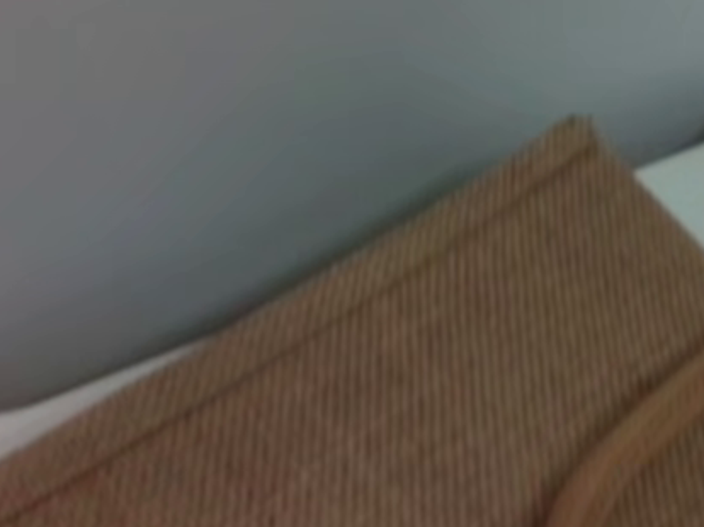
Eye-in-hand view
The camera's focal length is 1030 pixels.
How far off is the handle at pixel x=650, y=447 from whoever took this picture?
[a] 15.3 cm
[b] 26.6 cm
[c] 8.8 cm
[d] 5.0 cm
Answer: b
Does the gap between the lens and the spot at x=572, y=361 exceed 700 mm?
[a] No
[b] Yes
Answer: a
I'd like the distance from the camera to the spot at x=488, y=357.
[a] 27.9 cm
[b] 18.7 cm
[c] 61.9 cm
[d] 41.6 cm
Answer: a
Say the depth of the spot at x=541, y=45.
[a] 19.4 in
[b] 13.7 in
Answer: b
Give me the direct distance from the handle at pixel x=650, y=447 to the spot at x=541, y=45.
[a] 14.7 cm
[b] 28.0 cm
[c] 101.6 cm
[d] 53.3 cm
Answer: a
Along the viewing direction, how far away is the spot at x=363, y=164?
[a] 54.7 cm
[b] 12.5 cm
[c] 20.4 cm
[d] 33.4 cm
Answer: d
